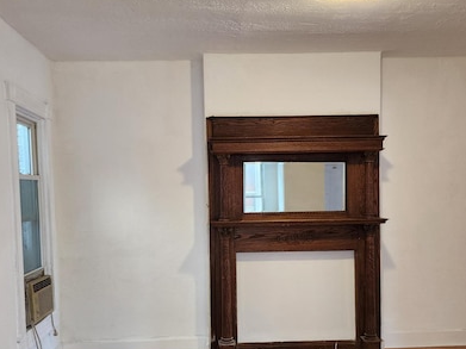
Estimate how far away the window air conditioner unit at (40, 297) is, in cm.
338.9
